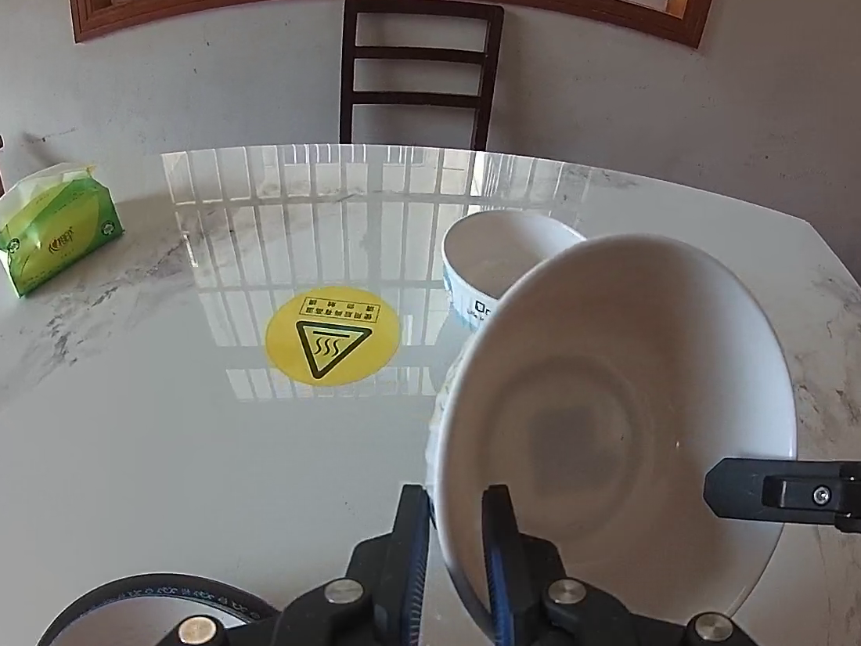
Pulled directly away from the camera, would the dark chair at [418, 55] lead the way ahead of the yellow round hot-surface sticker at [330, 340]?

yes

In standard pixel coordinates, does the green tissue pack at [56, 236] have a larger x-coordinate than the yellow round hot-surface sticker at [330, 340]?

no

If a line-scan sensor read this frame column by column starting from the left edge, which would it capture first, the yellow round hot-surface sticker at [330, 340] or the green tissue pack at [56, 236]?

the green tissue pack

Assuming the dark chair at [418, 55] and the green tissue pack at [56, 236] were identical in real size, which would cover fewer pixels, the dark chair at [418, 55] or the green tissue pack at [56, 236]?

the dark chair

